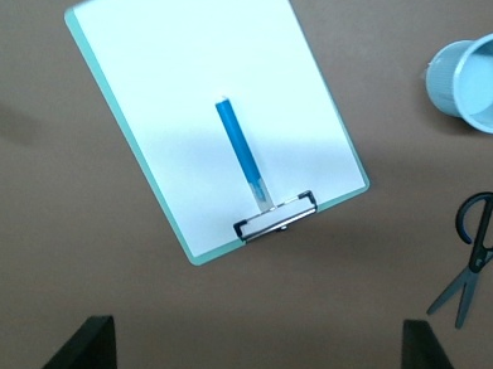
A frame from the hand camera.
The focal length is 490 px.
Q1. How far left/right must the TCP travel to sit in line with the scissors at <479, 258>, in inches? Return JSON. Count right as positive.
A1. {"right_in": 8.8}

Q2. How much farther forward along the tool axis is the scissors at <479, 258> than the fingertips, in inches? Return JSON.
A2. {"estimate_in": 14.7}

